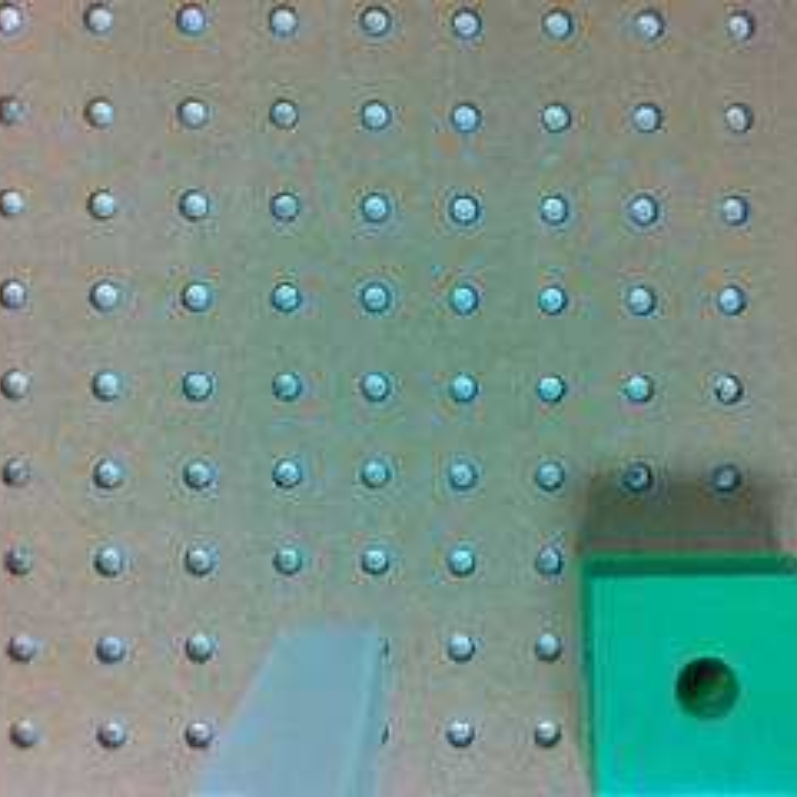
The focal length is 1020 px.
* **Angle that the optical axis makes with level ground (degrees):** 85
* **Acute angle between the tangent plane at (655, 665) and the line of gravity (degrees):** 89
